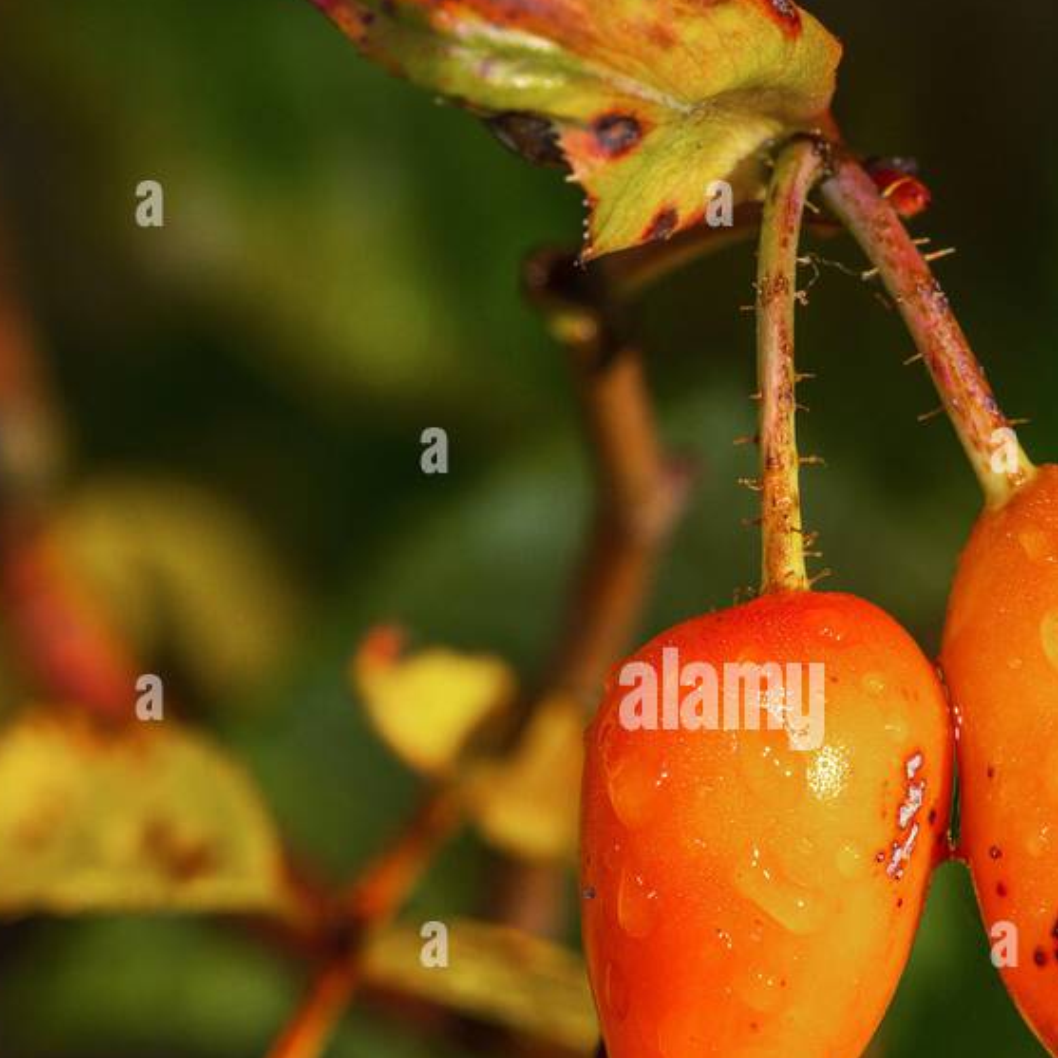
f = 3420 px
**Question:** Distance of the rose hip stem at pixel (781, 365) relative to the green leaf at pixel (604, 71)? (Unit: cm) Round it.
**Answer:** 1

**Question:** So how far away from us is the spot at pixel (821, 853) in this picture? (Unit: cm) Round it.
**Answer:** 10

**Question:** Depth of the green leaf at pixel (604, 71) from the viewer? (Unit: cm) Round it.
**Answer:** 10

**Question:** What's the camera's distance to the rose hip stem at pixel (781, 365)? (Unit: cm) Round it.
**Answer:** 11

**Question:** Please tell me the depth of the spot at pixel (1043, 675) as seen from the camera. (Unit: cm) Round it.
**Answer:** 10

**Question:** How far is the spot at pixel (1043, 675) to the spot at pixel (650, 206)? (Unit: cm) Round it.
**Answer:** 2

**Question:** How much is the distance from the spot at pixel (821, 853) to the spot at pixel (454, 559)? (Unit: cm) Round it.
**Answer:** 8

